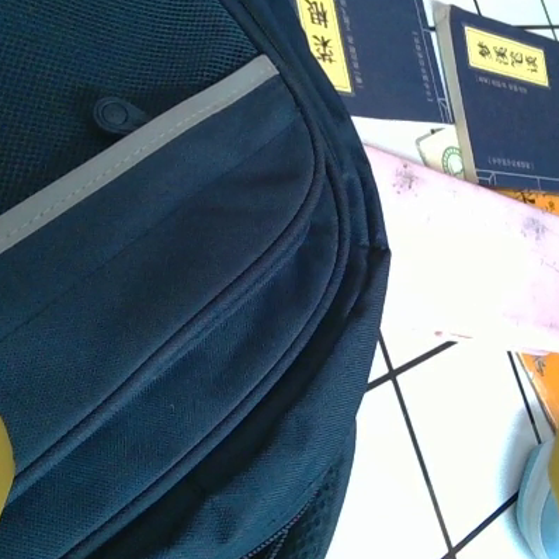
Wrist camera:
Which direction, left or right, do you sweep the navy booklet located at (524,90) to get it closer to the gripper, as the camera sees it?
Answer: left
If the navy booklet located at (524,90) slid straight toward the gripper, which way would it move across this image, left or right?
Answer: left
